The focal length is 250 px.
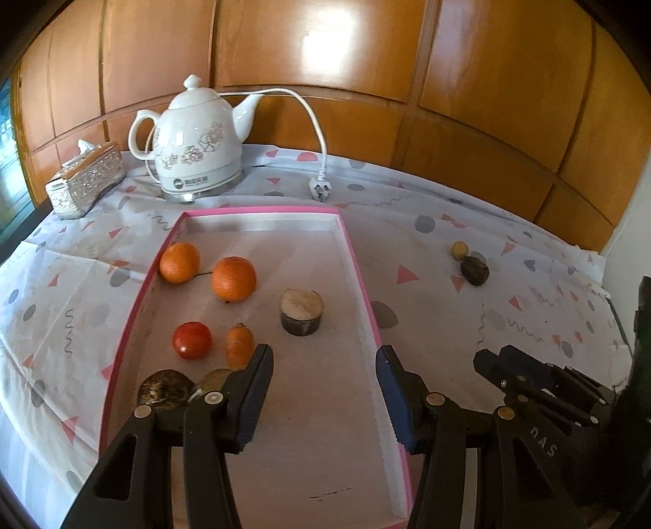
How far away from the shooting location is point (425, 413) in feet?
0.23

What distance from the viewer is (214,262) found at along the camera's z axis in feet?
0.79

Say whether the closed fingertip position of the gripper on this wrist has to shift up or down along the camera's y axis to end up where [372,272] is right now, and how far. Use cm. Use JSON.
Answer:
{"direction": "up", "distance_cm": 4.5}

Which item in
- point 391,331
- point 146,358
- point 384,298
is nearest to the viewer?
point 146,358

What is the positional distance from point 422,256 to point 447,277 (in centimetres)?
4.1

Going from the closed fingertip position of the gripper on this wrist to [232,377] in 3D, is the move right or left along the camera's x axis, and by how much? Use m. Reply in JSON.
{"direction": "left", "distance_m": 0.035}

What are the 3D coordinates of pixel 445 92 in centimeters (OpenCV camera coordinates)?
(21.8, -33.9, 30.6)

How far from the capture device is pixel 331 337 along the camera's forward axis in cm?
19.7

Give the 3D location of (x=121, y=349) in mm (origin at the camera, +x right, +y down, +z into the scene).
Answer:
(-146, 48, 132)

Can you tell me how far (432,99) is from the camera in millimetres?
323

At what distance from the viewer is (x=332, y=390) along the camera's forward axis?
16.6 centimetres

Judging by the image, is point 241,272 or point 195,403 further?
point 241,272

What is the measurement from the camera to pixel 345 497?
0.11 meters

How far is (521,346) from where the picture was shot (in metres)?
0.22

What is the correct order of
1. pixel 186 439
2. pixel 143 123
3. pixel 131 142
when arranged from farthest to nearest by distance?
pixel 143 123
pixel 131 142
pixel 186 439

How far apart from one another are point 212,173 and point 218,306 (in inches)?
9.01

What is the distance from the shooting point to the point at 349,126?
393 mm

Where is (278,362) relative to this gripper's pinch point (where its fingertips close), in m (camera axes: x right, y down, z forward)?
(-0.033, 0.024, 0.046)

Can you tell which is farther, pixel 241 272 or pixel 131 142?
pixel 131 142

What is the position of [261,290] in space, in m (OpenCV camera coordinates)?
(-0.056, 0.007, 0.221)

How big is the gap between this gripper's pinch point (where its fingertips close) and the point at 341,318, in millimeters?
82

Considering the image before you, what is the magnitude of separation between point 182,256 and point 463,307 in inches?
11.53

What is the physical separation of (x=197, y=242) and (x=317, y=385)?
20.3cm

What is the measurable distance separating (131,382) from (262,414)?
10.6 centimetres

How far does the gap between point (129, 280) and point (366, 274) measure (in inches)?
10.18

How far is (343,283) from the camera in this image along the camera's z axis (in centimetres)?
23.8

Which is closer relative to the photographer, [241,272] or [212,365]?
[212,365]
